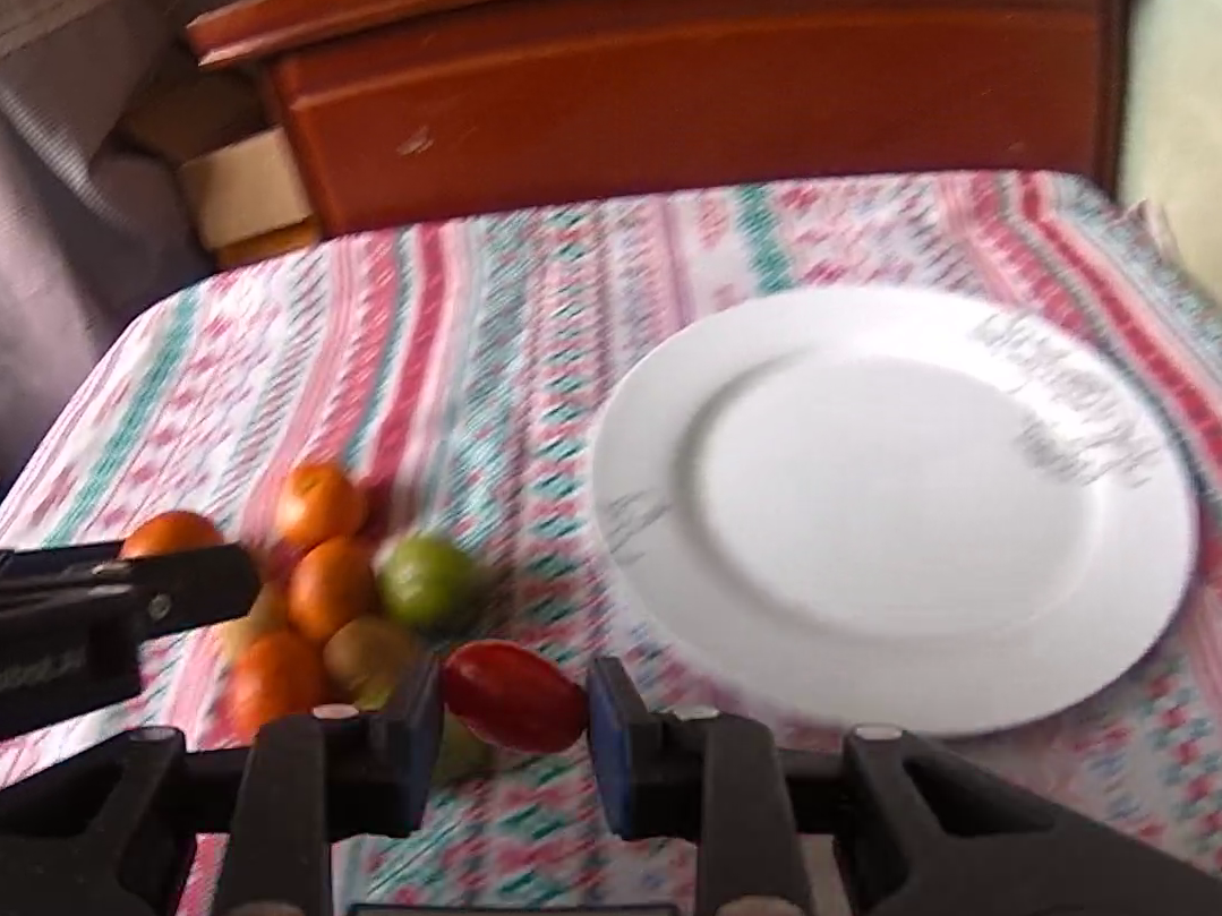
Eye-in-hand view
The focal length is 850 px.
Can you estimate how wide the green fruit at [430, 587] actually is? (Unit: centimetres) Just the number. -> 3
closer to camera: the small orange at [336, 582] or the red tomato at [500, 688]? -> red tomato
